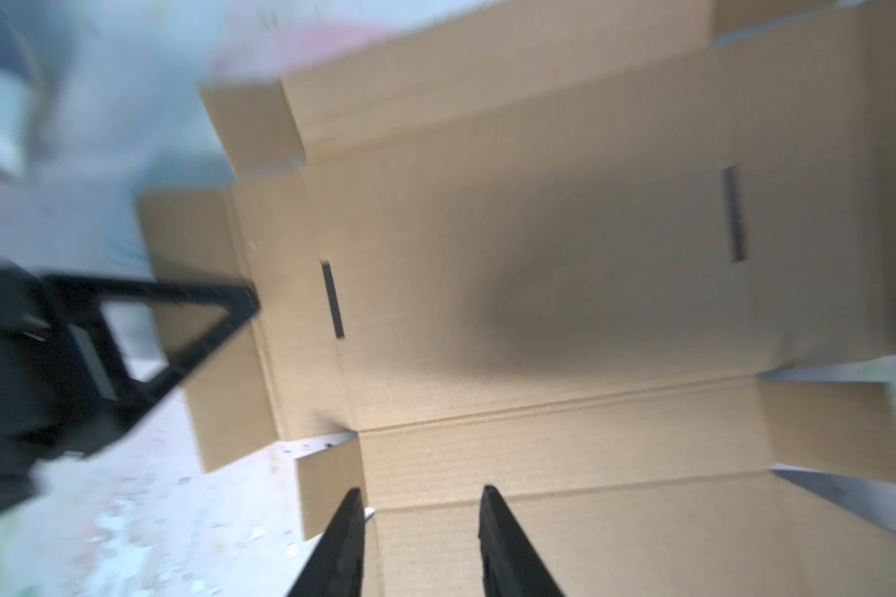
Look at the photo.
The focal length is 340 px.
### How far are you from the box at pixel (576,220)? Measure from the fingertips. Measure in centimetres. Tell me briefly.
The box at pixel (576,220) sits 15.0 cm from the gripper's fingertips.

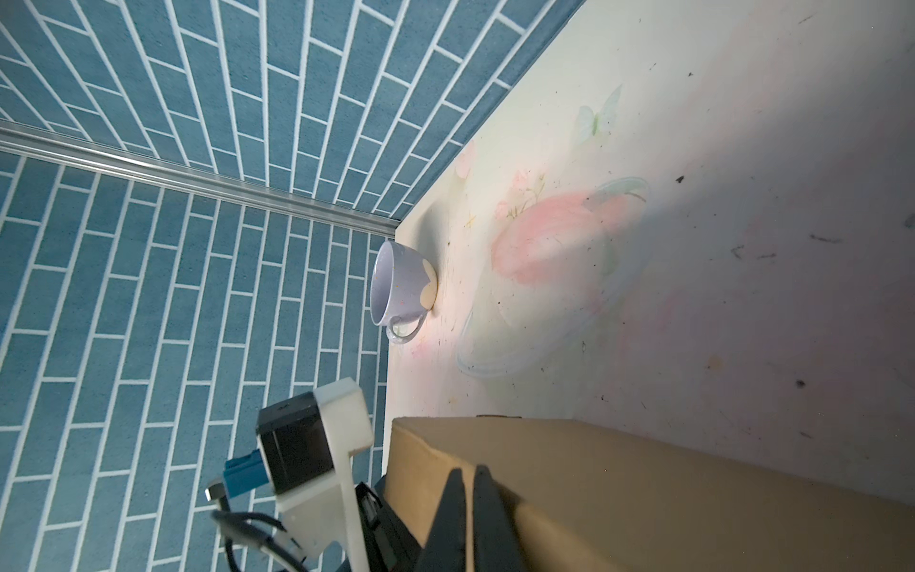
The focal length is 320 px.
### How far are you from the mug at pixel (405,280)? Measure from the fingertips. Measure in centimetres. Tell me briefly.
The mug at pixel (405,280) sits 36.7 cm from the gripper's fingertips.

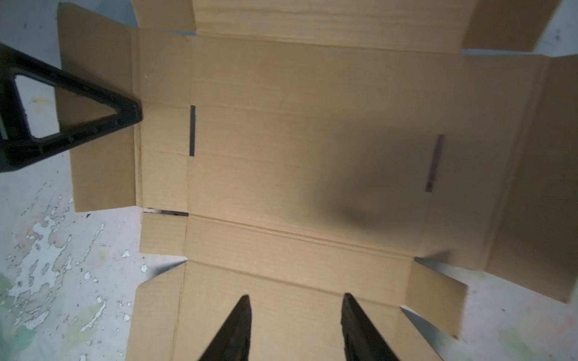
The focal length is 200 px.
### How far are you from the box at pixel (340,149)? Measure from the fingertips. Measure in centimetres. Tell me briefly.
The box at pixel (340,149) sits 11.3 cm from the gripper's fingertips.

